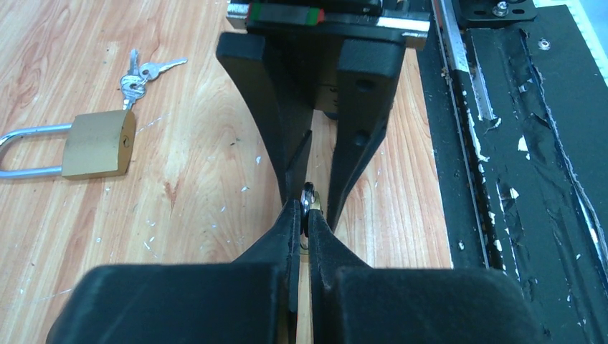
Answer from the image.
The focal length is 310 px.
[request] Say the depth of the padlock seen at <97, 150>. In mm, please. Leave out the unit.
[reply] 235
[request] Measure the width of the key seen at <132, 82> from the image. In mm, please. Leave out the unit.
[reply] 19
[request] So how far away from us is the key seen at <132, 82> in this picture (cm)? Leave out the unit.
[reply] 27.6
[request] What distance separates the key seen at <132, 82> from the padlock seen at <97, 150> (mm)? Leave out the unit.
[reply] 77
